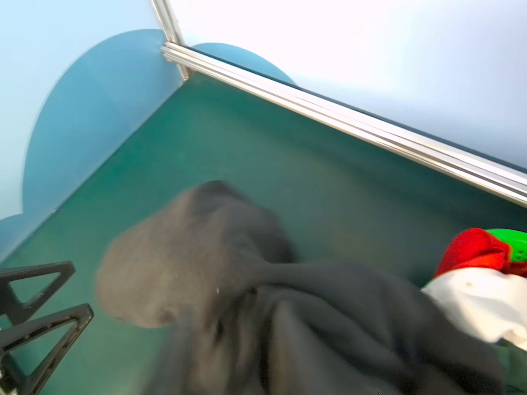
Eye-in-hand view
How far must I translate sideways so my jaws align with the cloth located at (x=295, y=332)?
Right by 2.2cm.
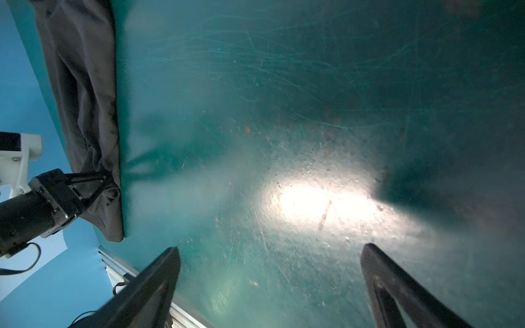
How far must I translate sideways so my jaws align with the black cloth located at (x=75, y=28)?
Left by 25.5cm.
